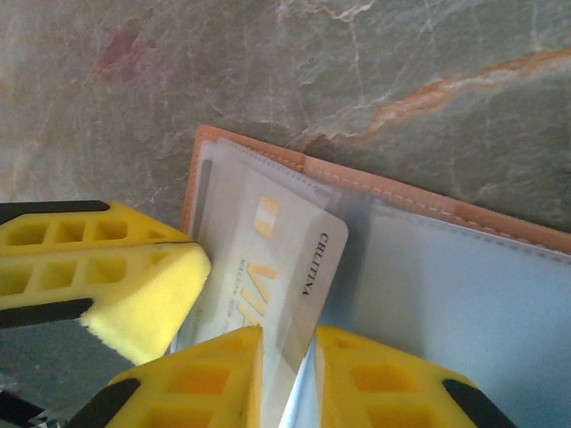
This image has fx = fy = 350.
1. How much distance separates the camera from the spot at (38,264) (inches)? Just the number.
3.9
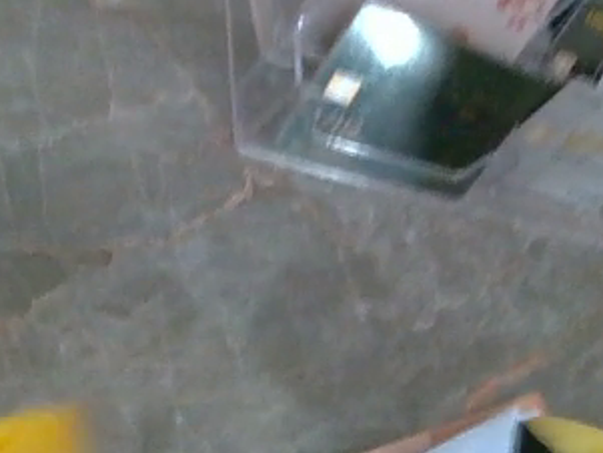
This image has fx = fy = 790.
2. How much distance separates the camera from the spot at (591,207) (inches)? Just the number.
13.8
